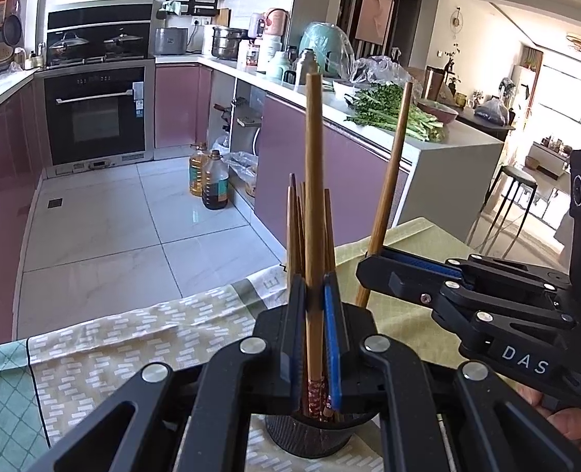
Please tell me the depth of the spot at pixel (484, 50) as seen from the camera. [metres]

4.145 metres.

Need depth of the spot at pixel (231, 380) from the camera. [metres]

0.069 metres.

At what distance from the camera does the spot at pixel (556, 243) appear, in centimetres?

275.3 centimetres.

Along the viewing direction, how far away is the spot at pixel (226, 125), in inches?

69.9 inches.

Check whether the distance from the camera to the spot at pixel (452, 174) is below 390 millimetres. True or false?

False.

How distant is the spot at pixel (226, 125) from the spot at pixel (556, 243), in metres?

3.687 metres.

